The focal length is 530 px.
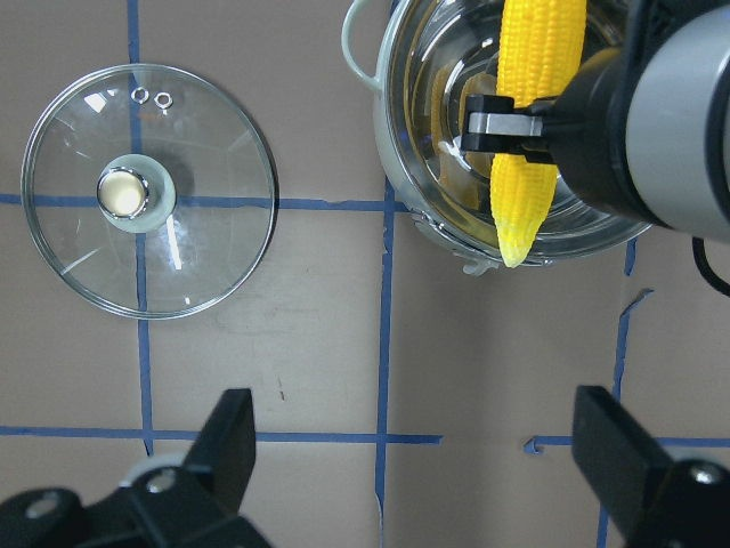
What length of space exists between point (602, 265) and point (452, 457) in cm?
24.5

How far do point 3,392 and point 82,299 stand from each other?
12.8 centimetres

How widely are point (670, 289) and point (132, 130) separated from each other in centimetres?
53.8

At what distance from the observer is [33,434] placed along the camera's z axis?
0.539 m

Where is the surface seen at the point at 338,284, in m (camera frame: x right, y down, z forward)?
(-0.035, 0.012, 0.521)

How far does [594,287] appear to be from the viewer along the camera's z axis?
524mm

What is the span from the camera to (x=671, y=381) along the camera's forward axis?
539mm

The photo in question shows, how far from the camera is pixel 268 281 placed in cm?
51.9

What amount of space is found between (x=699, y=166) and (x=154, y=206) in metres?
0.424

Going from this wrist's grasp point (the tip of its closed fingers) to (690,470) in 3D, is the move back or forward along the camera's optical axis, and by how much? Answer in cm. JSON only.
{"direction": "back", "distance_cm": 5.8}

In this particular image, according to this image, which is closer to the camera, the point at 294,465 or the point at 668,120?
the point at 668,120

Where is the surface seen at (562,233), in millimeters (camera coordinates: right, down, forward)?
(136, -28, 386)

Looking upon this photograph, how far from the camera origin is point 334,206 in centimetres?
51.0

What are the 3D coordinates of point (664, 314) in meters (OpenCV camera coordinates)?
(0.288, 0.042, 0.528)

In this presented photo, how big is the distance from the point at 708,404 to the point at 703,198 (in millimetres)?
499

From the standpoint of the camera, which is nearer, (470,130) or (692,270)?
(470,130)

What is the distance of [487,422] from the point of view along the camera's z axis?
543 millimetres

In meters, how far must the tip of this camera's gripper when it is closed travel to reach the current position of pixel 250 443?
0.048

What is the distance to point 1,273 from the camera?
1.687 ft

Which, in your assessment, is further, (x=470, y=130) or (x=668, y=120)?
(x=470, y=130)

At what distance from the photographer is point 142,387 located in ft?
1.751

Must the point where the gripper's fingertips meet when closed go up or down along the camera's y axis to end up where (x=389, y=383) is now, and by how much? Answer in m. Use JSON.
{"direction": "down", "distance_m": 0.073}

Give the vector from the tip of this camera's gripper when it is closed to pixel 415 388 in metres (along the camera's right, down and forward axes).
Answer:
(0.030, 0.079, 0.378)

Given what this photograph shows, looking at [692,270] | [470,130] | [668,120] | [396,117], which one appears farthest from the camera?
[692,270]

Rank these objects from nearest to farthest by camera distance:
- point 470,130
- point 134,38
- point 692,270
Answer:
point 470,130 → point 134,38 → point 692,270

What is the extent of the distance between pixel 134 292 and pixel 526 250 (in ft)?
1.246

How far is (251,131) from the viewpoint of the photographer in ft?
1.627
